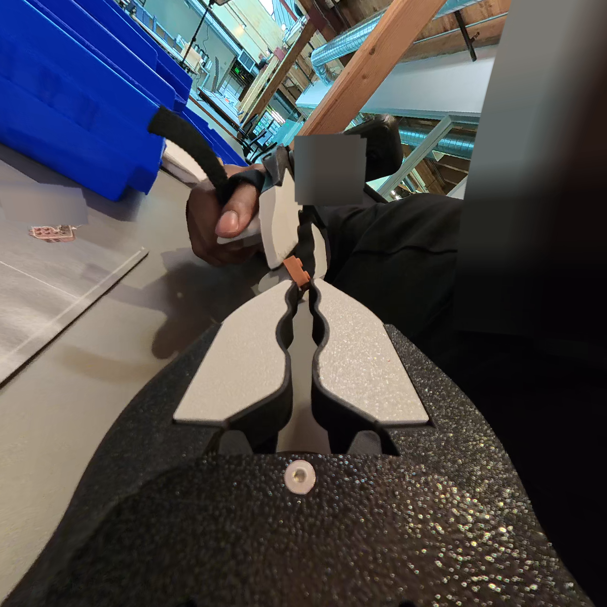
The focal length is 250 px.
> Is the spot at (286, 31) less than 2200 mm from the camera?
No.
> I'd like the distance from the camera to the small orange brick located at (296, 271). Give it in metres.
0.133 m.
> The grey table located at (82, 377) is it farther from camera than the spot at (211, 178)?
No.
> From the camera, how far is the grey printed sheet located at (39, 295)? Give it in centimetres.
14.3 cm.
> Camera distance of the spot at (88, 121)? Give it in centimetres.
20.6 cm.
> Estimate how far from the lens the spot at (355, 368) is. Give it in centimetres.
7.7 cm.
